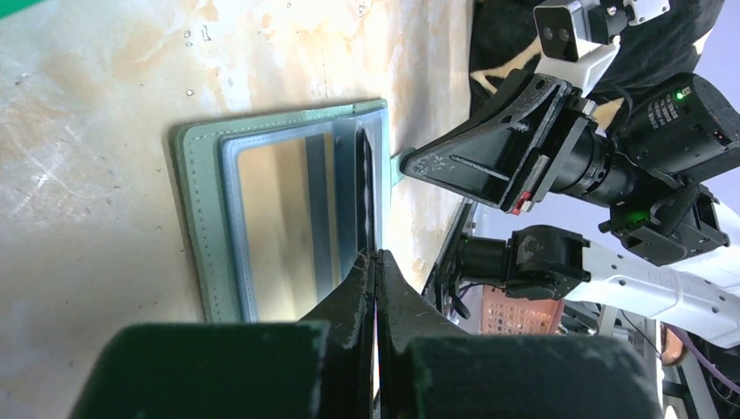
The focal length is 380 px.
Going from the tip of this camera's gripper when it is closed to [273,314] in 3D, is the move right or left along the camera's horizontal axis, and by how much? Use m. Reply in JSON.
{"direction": "left", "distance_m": 0.042}

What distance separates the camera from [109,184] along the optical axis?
0.091m

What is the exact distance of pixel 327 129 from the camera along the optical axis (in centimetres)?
17.6

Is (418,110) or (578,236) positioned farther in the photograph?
(578,236)

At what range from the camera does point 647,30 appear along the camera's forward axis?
17.27 inches

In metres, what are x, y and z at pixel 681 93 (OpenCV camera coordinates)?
(0.210, -0.080, 0.256)

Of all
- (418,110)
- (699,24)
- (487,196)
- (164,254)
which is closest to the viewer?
(164,254)

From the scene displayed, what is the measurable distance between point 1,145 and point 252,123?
0.226ft

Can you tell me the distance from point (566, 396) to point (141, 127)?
107 mm

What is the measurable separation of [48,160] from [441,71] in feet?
1.134

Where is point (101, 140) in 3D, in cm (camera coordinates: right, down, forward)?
(-6.5, -1.6, 8.8)

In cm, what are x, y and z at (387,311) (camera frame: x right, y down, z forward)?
(0.2, 2.3, 8.6)

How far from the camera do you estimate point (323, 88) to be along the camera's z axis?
17.5 cm

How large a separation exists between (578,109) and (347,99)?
162 mm

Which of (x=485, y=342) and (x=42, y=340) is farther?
(x=42, y=340)

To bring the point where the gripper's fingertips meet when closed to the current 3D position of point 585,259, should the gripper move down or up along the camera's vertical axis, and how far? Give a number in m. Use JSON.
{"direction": "down", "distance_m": 0.039}

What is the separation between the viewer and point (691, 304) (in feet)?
1.362

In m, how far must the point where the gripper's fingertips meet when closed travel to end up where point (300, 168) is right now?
0.050

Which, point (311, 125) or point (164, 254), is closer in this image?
point (164, 254)

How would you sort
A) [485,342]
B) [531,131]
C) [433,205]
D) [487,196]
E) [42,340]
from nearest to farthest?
[485,342] < [42,340] < [531,131] < [487,196] < [433,205]

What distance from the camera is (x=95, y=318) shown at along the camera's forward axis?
9.1 cm

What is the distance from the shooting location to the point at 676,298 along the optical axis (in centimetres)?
41.7

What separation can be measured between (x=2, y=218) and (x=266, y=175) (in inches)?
2.98

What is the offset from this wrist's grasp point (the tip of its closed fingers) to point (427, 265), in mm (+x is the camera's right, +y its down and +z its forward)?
(54, 40, 249)

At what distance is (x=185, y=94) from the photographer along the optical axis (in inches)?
4.24

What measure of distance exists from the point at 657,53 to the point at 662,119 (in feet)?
0.903

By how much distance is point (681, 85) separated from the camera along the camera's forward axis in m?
0.259
